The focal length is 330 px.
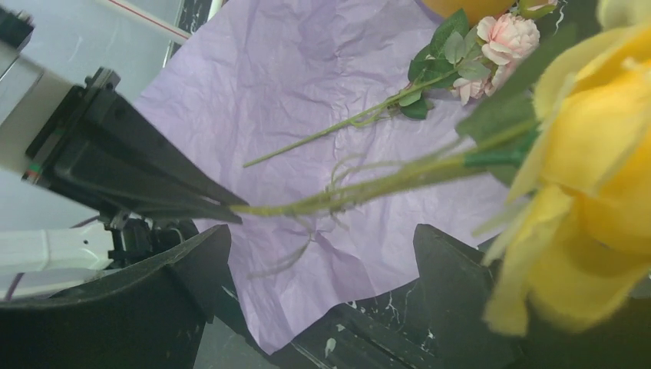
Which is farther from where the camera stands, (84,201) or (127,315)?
(84,201)

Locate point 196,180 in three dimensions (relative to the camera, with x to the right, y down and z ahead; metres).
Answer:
(-0.092, -0.005, 0.237)

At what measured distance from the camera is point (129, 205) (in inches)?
9.23

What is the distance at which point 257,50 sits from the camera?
0.562m

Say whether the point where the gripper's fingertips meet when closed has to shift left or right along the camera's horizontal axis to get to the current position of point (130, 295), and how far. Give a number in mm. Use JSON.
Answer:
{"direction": "left", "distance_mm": 36}

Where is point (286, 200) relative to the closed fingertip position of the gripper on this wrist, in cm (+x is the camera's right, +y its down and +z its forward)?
(-5.3, 0.2, 36.9)

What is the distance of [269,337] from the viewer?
47.6 cm

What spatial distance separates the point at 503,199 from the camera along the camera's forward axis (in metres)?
0.354

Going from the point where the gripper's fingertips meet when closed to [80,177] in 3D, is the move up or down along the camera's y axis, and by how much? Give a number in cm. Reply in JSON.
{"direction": "up", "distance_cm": 2.3}

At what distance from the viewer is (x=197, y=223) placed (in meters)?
0.602

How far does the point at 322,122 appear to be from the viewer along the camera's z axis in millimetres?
490

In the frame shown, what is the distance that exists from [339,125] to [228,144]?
9.16 inches

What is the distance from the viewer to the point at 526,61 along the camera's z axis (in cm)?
31.2

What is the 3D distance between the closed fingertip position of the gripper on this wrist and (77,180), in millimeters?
137

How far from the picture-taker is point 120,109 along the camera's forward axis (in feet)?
0.644

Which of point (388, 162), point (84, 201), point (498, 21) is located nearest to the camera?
point (84, 201)

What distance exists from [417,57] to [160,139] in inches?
11.39

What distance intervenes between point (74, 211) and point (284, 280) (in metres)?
0.637

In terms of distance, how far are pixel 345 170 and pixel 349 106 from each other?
8.9cm

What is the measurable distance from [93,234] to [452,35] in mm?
564

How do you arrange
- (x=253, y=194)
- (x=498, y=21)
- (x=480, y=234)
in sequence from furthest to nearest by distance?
1. (x=253, y=194)
2. (x=480, y=234)
3. (x=498, y=21)

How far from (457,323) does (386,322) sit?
0.343 meters

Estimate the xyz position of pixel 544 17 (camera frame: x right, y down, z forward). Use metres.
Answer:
(0.230, -0.180, 0.347)

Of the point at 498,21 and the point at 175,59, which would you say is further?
the point at 175,59

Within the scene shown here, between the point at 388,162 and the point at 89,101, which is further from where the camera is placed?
the point at 388,162

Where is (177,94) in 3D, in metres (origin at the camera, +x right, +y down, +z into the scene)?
(-0.279, -0.176, 0.623)

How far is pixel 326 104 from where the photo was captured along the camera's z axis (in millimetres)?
487
